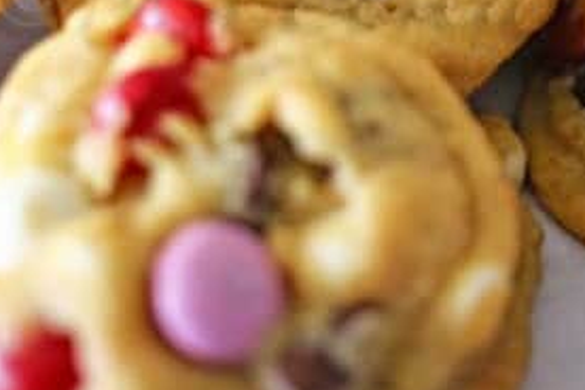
Estimate depth: the pink candy button at (215, 291). Report lengths in inches. Answer: 13.0 in
What's the actual width across the pink candy button at (215, 291) in inches? Answer: 0.5 in
